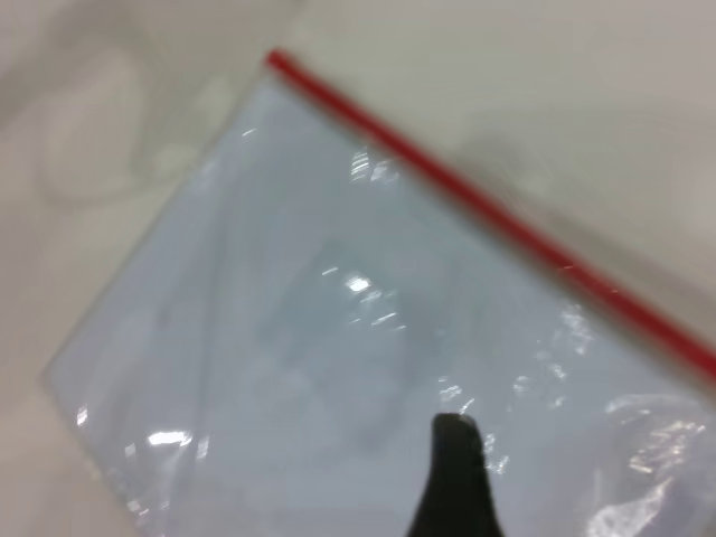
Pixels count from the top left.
Please give distance of the bag at [314, 337] from the spot at pixel [384, 317].
Options: 3.8 cm | 6.1 cm
3.8 cm

Depth to the bag at [314, 337], please.
Options: 32.7 cm | 9.9 cm | 59.4 cm | 18.0 cm
32.7 cm

The spot at pixel [384, 317] is how far from the camera?
Options: 31.1 cm | 20.6 cm | 71.0 cm | 47.0 cm
31.1 cm

What's the depth of the spot at pixel [394, 159] in this frame?
Options: 16.3 cm | 33.2 cm
33.2 cm

How much farther than the spot at pixel [291, 119] is the spot at pixel [37, 290] from the camera?
Options: 3.9 cm | 7.4 cm
7.4 cm

